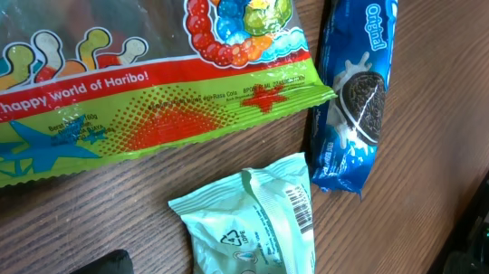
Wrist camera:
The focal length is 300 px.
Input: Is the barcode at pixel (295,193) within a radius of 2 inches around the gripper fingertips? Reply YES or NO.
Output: NO
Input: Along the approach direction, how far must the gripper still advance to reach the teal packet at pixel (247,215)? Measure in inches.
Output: 1.4 inches
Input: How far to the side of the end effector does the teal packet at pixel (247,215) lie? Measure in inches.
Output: Left 0.6 inches
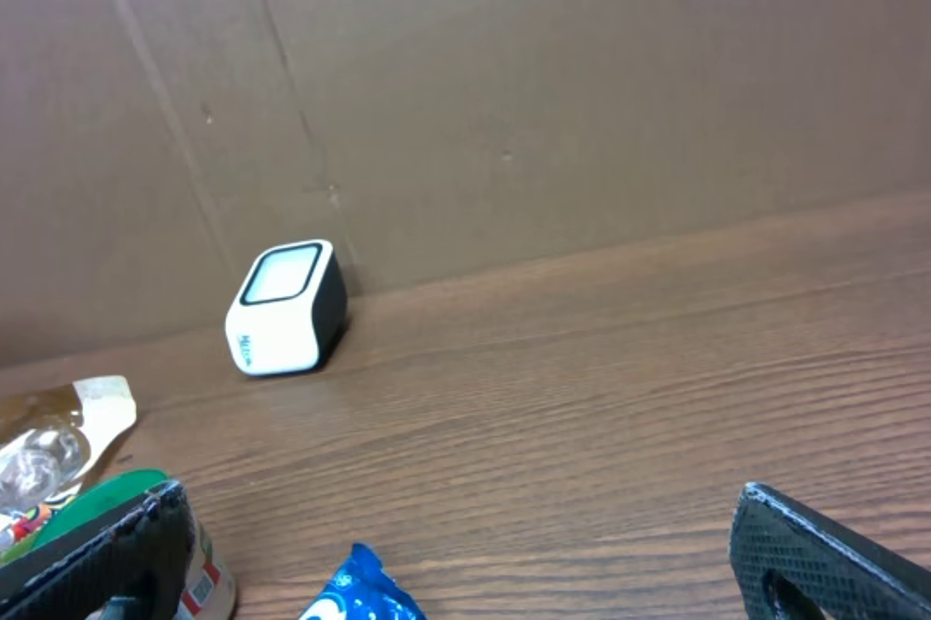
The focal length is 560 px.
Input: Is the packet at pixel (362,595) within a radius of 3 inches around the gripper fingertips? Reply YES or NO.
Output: NO
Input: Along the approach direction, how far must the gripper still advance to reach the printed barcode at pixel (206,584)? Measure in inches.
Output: 5.0 inches
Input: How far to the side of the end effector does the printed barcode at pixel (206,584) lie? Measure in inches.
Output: Left 5.1 inches
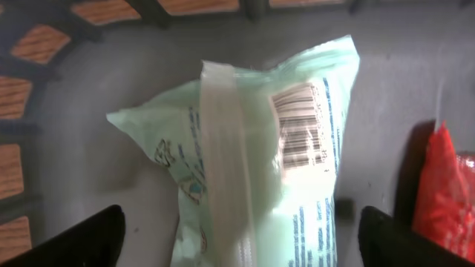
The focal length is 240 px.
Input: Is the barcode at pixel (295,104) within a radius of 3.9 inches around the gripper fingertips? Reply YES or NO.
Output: YES
